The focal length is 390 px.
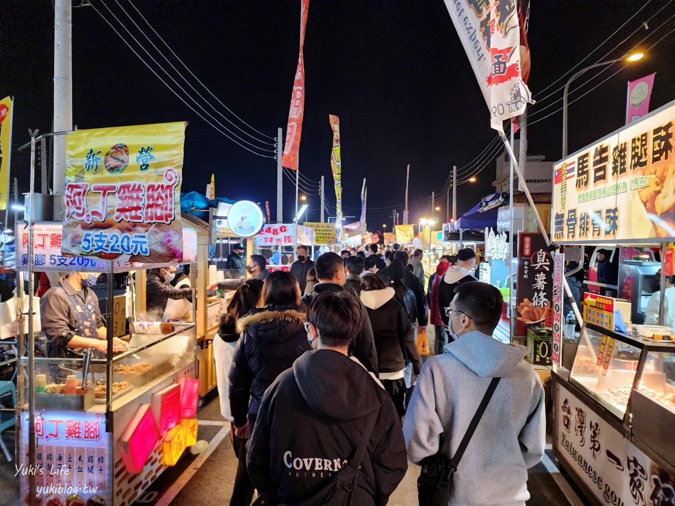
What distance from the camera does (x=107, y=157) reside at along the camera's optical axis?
347 cm

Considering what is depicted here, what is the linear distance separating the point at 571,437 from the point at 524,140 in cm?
1000

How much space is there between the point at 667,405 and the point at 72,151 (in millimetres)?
5300

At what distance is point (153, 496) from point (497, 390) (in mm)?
3602

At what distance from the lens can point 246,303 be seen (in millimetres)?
3662

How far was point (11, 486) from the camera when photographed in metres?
3.98

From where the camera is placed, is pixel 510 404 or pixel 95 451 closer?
pixel 510 404

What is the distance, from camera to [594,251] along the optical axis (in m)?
12.4

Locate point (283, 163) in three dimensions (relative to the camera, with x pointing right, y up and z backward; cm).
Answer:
(-182, 305, -1330)

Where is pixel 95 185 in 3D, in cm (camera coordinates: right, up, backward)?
(-214, 60, -347)

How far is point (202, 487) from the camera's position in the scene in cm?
399

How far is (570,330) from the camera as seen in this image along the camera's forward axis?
18.3 ft

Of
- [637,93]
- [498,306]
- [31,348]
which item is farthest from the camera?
[637,93]

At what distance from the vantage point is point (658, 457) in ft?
8.83

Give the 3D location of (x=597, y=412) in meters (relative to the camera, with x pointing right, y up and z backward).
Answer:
(2.32, -1.42, -3.49)

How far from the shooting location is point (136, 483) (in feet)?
11.7

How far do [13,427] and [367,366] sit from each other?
5162 mm

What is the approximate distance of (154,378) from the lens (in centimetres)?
417

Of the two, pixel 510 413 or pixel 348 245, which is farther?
pixel 348 245

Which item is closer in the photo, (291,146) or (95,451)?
(95,451)

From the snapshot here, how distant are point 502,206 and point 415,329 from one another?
407 cm

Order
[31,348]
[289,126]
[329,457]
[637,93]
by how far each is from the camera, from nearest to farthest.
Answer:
[329,457], [31,348], [637,93], [289,126]

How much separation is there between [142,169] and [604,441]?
15.2ft
